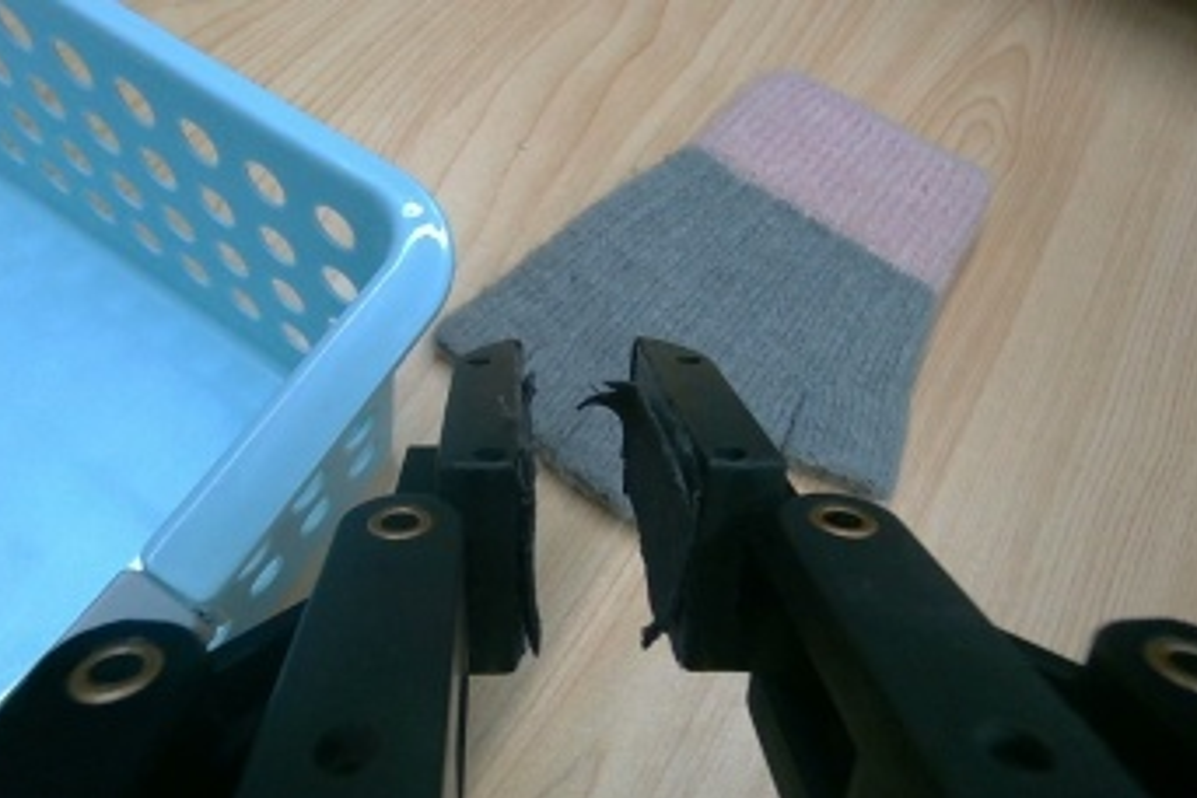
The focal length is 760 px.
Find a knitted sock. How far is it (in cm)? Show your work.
Position in the image: (768, 253)
Endpoints: (645, 173), (890, 488)
Span in pixels = √((890 − 645)² + (488 − 173)²) = 399 px
Real span ≈ 10.9 cm
Depth = focal length × real span / span in pixels = 760 × 10.9 / 399 = 20.8 cm
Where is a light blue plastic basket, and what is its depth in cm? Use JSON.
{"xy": [113, 271], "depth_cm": 19.4}
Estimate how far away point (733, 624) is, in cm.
8.5
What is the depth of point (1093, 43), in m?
0.290
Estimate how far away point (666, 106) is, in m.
0.248
